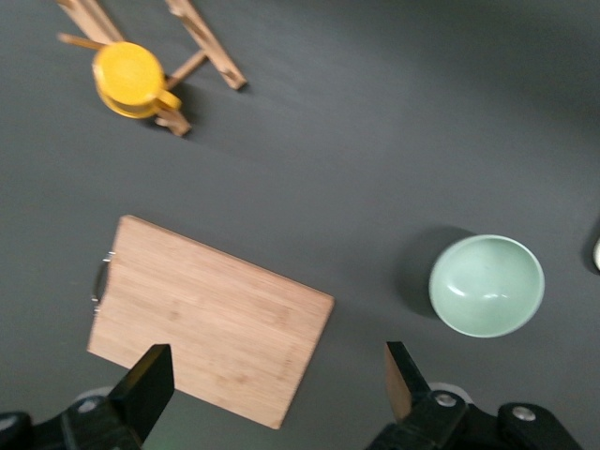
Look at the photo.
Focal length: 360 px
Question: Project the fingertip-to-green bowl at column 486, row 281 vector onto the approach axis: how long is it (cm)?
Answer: 32.3cm along the approach axis.

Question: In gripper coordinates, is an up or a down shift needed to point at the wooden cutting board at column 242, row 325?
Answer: The gripper should go down.

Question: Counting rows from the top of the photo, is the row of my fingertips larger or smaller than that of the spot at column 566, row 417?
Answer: The row number is smaller for the fingertips.

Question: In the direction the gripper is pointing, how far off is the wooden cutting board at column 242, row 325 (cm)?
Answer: 36.5cm more.

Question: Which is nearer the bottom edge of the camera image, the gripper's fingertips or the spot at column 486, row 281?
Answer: The gripper's fingertips are closer to the bottom edge than the spot at column 486, row 281.

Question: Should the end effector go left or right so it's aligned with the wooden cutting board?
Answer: My answer: left.

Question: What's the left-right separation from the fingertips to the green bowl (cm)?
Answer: 25.8cm right, approximately.

